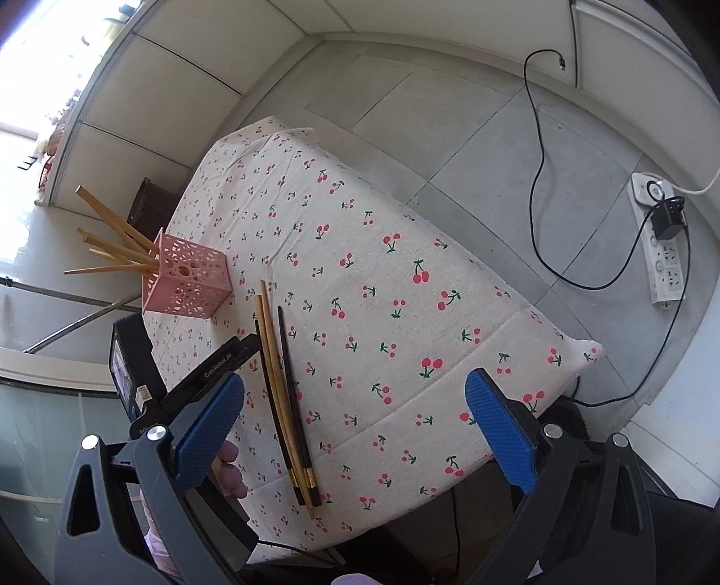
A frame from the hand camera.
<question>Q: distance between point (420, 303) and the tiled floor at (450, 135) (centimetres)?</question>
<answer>That's roughly 46.6 cm.</answer>
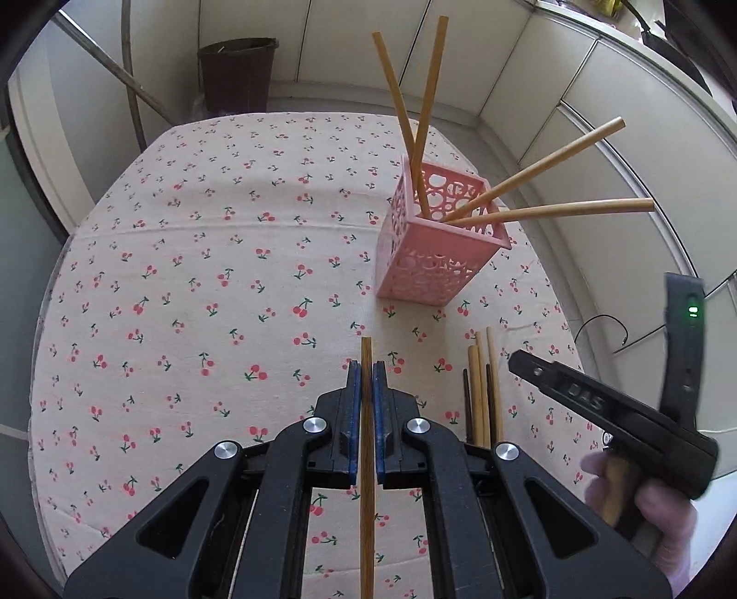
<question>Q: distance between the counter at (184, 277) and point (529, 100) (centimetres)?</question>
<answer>That's roughly 115.4 cm.</answer>
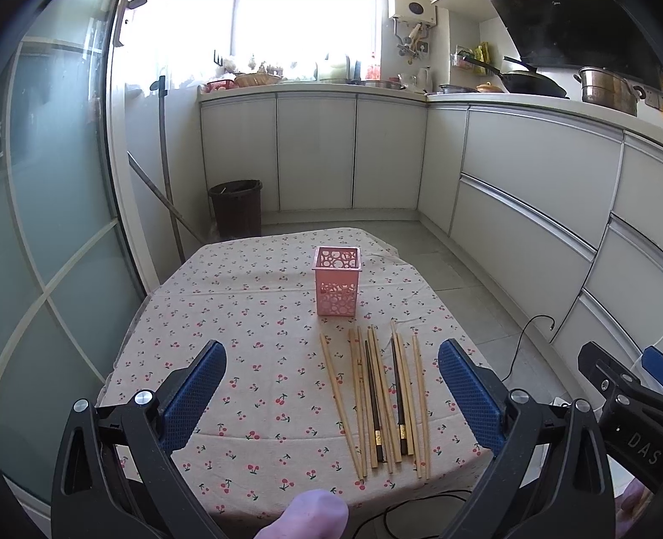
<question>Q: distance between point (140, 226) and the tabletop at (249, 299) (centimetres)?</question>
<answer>That's roughly 32.8 cm.</answer>
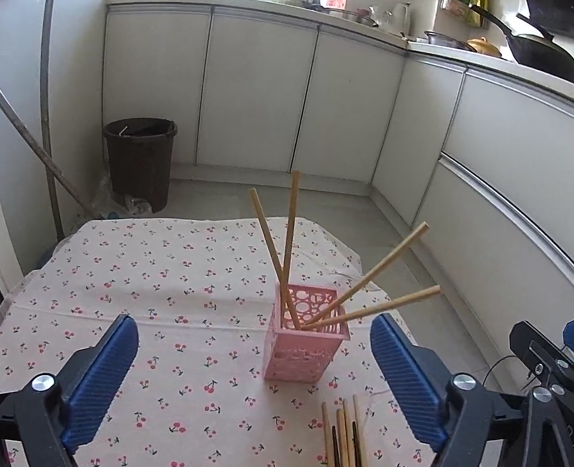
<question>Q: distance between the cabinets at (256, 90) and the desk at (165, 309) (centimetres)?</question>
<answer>That's roughly 95.9 cm.</answer>
